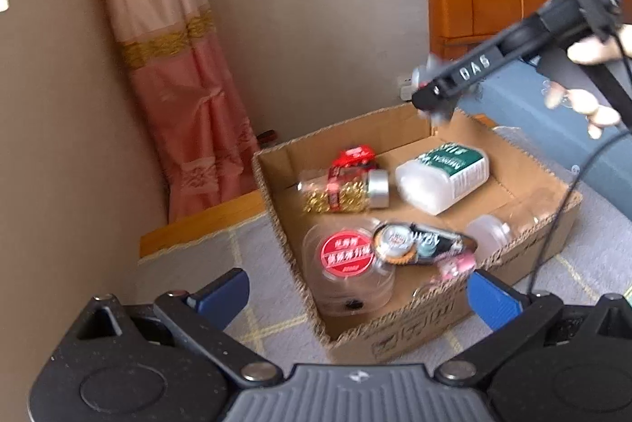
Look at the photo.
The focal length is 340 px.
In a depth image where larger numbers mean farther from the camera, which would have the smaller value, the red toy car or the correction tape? The correction tape
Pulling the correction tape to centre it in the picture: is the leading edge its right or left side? Left
